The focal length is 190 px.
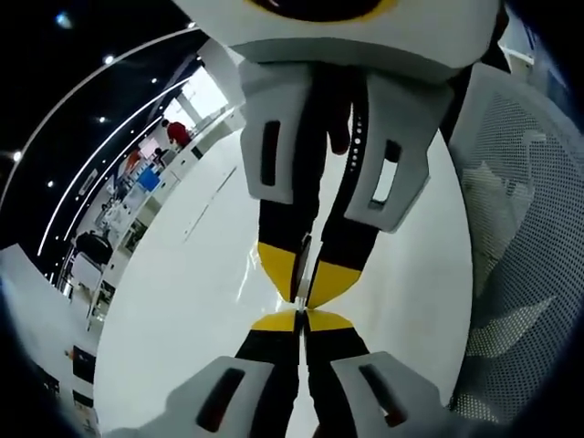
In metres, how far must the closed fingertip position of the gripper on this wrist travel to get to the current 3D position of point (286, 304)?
0.108

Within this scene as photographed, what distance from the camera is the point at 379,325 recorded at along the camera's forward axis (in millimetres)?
155

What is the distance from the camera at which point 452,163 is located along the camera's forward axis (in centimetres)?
21.8

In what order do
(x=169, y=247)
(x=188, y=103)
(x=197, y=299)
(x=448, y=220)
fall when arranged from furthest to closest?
(x=188, y=103) > (x=169, y=247) > (x=197, y=299) > (x=448, y=220)

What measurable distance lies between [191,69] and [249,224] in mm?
6211

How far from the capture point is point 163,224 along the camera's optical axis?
2.211ft

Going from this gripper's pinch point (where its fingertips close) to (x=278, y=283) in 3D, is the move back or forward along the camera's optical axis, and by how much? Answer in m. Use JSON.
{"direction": "back", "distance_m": 0.019}

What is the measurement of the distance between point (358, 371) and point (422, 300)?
145mm

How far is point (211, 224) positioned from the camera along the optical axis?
0.440 meters

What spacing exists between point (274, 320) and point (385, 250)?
0.161 m

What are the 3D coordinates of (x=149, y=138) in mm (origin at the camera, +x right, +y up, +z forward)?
(-4918, 2721, 4586)

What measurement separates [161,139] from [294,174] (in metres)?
7.012

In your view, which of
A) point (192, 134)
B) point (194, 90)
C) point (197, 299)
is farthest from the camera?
point (194, 90)

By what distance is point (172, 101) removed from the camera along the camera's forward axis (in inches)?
182.00

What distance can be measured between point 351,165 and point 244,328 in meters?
0.241

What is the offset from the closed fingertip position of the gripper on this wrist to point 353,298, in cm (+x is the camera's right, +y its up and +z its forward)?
(6.2, -3.3, 6.2)

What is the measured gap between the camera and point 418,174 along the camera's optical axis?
0.193 feet

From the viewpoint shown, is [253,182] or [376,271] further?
[376,271]

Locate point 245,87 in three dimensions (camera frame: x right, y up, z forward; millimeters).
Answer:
(-21, 54, 63)

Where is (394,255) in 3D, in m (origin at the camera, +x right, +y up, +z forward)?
(0.108, -0.039, 0.193)

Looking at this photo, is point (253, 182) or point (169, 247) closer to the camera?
point (253, 182)

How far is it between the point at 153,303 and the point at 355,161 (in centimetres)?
54.5

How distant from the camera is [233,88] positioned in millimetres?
3911

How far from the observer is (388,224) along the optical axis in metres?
0.072

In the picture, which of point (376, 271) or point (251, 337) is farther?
point (376, 271)

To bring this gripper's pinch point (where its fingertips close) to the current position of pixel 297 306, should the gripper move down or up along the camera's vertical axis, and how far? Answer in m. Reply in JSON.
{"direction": "down", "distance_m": 0.050}

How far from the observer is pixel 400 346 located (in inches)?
5.17
